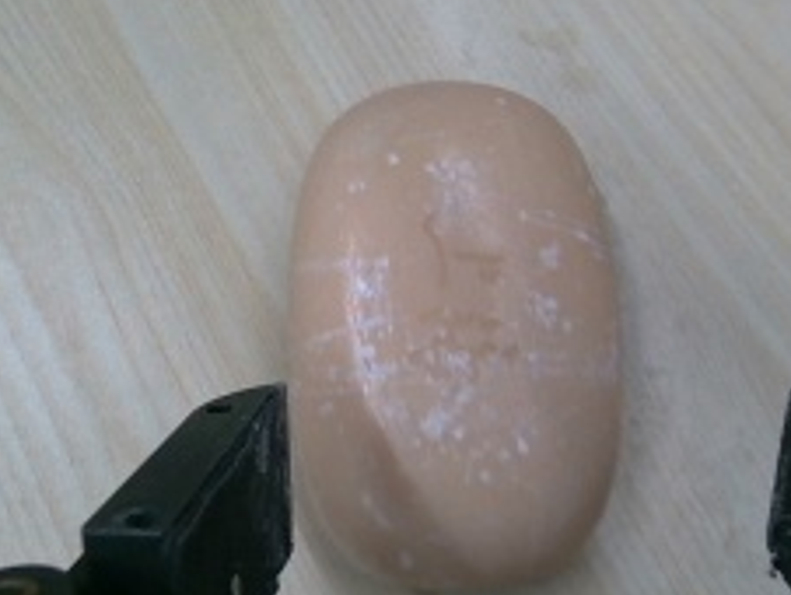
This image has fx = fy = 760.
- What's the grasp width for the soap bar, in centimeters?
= 5.6
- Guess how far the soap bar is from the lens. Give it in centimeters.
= 12.2
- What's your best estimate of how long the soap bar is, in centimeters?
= 8.9
